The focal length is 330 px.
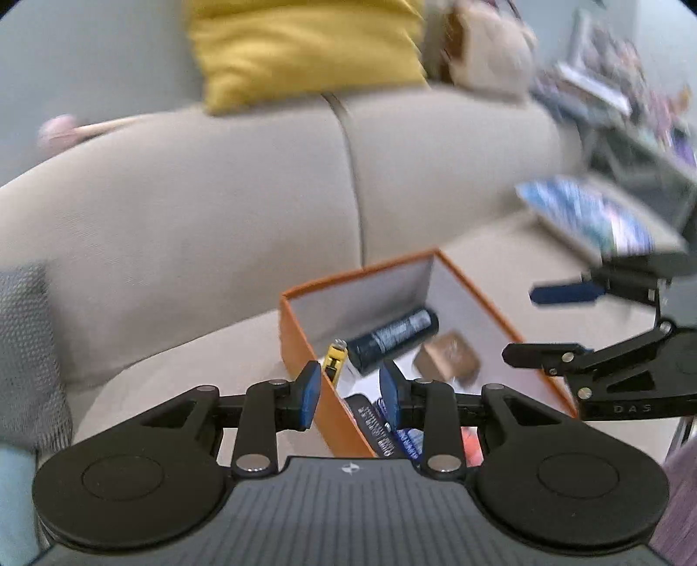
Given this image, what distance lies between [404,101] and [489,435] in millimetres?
548

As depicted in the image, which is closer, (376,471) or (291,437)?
(376,471)

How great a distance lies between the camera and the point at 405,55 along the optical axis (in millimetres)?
455

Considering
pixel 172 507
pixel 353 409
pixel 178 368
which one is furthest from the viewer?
pixel 178 368

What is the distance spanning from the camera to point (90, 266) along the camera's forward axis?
32.3 cm

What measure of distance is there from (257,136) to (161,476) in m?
0.428

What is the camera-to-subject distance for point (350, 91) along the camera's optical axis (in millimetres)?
446

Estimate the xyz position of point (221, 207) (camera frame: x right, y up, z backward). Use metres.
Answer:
(-0.165, 0.122, -0.391)

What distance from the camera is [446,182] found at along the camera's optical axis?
551 mm

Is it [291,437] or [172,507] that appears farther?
[291,437]

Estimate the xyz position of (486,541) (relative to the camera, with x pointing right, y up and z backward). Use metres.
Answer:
(0.023, -0.040, -0.039)

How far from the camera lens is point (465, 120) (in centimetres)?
52.9

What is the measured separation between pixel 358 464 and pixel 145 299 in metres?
0.421

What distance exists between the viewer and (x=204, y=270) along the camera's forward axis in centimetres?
40.6

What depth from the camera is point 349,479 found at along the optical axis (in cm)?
5.8

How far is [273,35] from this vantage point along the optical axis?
0.330m

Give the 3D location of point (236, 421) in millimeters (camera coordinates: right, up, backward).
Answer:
(-35, -39, -94)

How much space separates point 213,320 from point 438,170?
0.451 metres

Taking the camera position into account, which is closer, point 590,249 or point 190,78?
point 190,78

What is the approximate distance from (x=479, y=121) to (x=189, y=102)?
1.769 ft

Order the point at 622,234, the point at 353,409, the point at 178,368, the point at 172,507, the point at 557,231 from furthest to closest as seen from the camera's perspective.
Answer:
the point at 557,231, the point at 622,234, the point at 178,368, the point at 353,409, the point at 172,507

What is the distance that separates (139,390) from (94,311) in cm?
12.6

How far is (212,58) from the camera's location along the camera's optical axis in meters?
0.328
